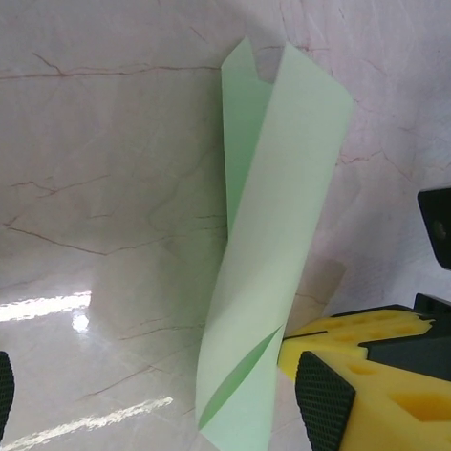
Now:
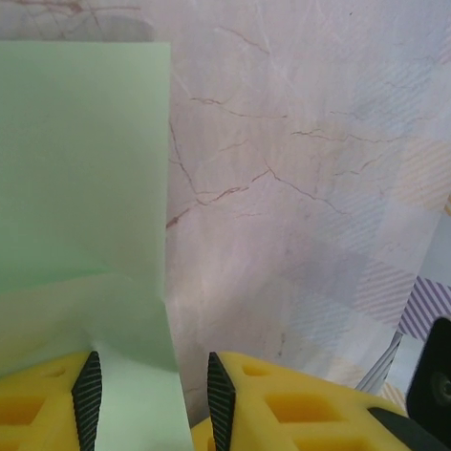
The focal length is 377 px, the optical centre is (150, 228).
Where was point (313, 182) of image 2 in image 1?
[409, 167]
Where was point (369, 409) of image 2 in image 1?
on the gripper
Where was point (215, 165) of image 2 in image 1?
[352, 140]
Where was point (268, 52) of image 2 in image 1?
[385, 74]
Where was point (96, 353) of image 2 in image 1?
on the gripper
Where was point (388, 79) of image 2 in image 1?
out of view
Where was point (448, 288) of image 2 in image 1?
out of view
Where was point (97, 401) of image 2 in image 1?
on the gripper
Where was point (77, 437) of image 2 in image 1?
on the gripper
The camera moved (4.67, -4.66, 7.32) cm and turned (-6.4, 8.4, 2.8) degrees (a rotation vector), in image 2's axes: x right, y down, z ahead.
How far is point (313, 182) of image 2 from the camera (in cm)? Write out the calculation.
Same point in image 1: (409, 167)
Lens distortion: small
Corrected for the turn = (409, 167) rotated by (6.4, -8.4, -2.8) degrees = (336, 119)
Disparity in y = 119 - 182 = -63 px
Pixels from centre = 119 - 228 = -109 px
Depth = (focal length * move down - pixels from centre * move ahead) / disparity = (377 * (-4.66) - (-109) * 7.32) / (-63) = (-1756.82 - (-797.88)) / (-63) = -958.94 / (-63) = 15.2 cm
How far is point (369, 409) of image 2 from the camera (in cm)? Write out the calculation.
Same point in image 1: it moves with the camera, so can't triangulate
Estimated depth ~ 6.2 cm
